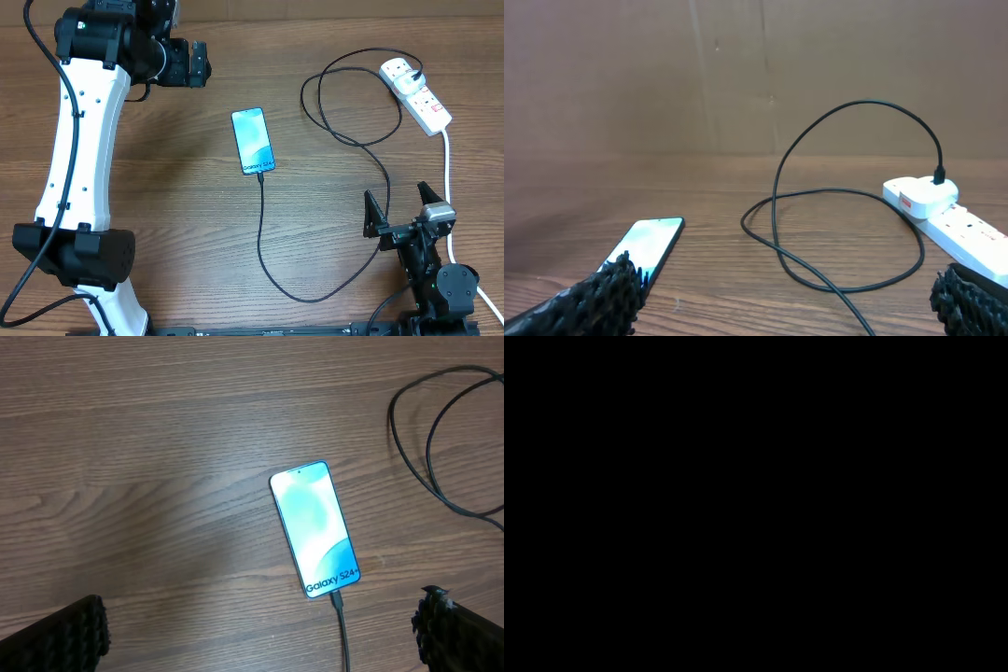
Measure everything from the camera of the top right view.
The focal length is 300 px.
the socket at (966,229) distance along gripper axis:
9 inches
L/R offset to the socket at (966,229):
Right: 8 inches
